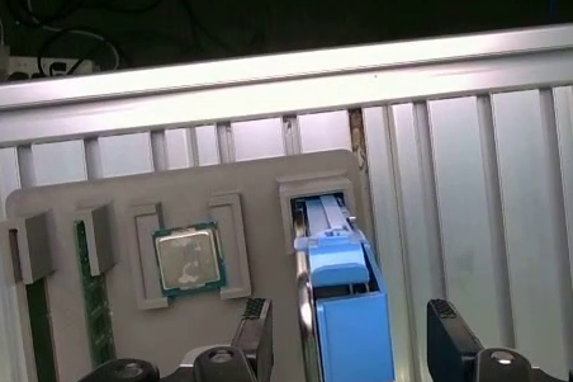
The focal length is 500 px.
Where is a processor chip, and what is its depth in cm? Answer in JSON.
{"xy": [188, 259], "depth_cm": 28.0}
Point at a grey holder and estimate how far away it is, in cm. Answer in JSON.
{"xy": [64, 206], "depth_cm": 28.9}
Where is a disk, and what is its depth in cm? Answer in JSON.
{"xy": [349, 300], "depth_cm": 14.6}
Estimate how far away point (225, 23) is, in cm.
112.0
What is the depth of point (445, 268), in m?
0.307
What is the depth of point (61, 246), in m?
0.287
